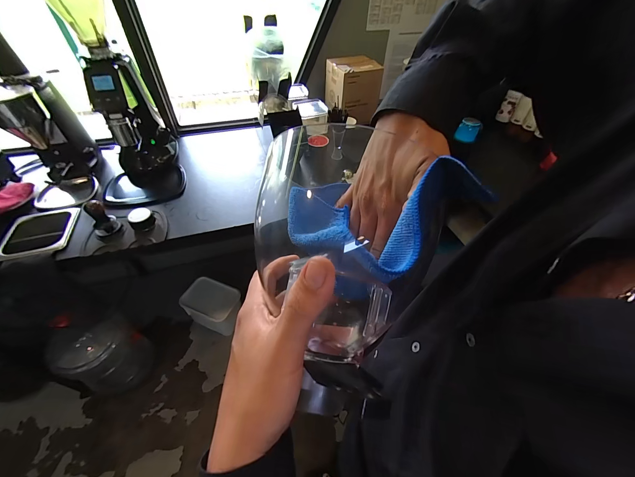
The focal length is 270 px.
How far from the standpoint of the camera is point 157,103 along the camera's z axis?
1014 millimetres

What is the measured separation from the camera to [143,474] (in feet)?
3.774

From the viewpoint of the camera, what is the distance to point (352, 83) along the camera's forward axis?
3.431ft

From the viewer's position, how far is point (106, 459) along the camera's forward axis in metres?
1.178

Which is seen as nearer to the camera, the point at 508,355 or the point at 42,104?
the point at 508,355

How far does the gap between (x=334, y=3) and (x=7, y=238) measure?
4.785 feet

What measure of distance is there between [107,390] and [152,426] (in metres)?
0.282

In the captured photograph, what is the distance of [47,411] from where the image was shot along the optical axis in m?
1.270

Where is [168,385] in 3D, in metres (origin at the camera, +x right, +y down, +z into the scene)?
(-0.757, 0.746, 1.379)

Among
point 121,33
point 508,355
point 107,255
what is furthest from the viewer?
point 121,33

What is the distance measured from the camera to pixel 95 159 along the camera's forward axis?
0.936 metres

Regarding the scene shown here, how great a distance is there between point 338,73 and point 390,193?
0.993 meters

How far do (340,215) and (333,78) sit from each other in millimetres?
1037

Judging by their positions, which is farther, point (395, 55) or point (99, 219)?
point (395, 55)

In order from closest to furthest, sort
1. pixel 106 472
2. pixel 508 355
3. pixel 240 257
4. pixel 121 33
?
pixel 508 355
pixel 121 33
pixel 106 472
pixel 240 257

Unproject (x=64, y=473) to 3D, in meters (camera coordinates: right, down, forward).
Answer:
(-1.070, 0.994, 1.145)

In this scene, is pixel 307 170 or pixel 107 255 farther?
pixel 307 170

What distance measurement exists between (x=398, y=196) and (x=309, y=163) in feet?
2.870

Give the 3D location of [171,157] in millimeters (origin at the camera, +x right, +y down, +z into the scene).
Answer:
(-560, -312, 1039)

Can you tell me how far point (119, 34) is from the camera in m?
0.888

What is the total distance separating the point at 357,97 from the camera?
1082 mm

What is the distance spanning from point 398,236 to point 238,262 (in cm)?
196.9

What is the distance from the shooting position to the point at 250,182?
0.934 metres
